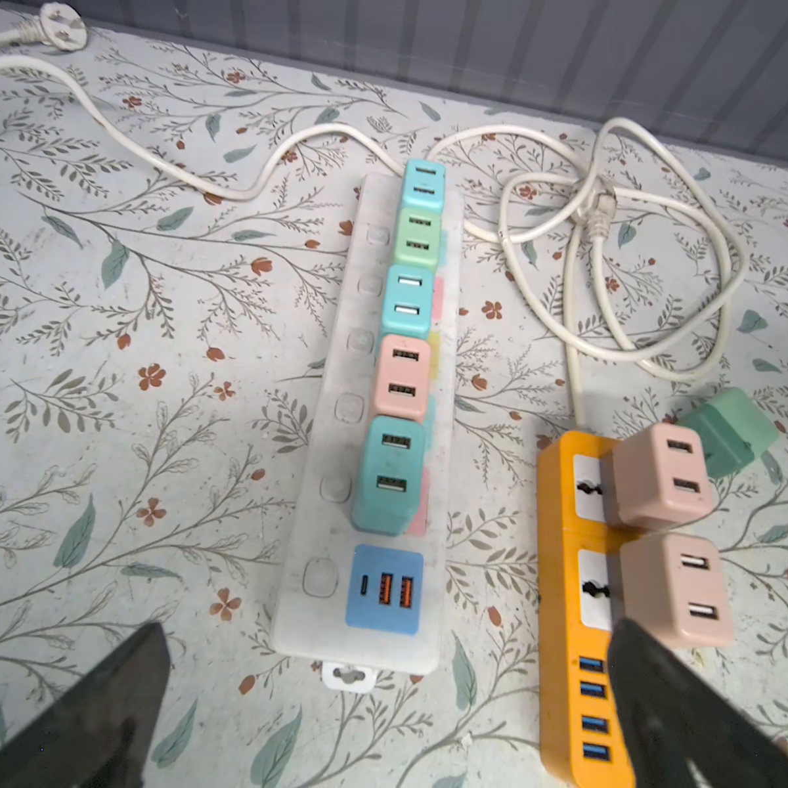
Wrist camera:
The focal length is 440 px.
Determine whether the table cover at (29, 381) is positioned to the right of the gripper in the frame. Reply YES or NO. NO
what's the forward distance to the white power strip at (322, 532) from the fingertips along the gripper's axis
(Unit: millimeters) 102 millimeters
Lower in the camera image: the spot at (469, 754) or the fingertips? the spot at (469, 754)
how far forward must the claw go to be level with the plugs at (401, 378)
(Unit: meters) 0.126 meters
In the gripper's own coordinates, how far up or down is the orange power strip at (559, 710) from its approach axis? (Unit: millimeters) down by 128 millimeters
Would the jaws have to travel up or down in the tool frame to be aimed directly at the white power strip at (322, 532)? down
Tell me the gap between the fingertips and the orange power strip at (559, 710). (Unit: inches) 6.4 inches
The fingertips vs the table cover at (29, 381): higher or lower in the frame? lower
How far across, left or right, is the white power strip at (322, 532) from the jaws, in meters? left by 0.031 meters
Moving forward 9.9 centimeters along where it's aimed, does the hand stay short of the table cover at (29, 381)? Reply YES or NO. YES
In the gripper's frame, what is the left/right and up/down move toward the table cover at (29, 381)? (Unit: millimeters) left by 211 millimeters / down by 25 millimeters
